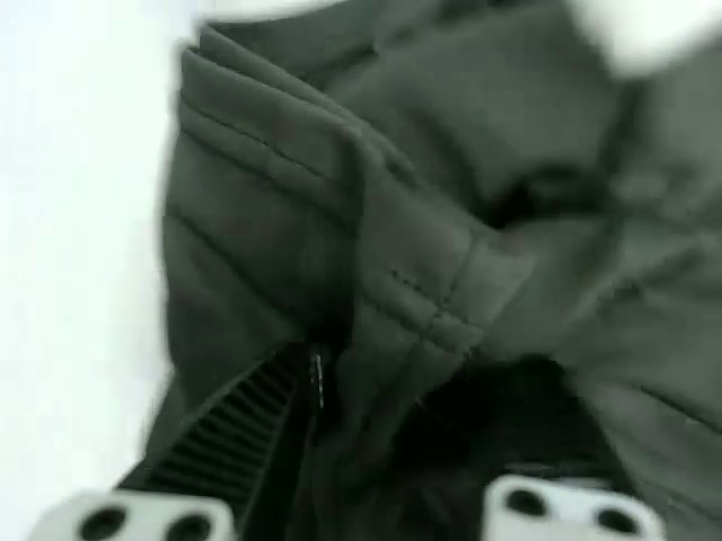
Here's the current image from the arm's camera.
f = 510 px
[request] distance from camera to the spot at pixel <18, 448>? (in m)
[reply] 0.21 m
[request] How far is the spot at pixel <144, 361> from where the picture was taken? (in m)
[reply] 0.18 m
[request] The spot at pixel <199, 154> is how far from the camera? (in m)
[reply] 0.15 m
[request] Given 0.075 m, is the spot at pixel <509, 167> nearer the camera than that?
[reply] no
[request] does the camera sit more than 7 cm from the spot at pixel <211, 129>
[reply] yes
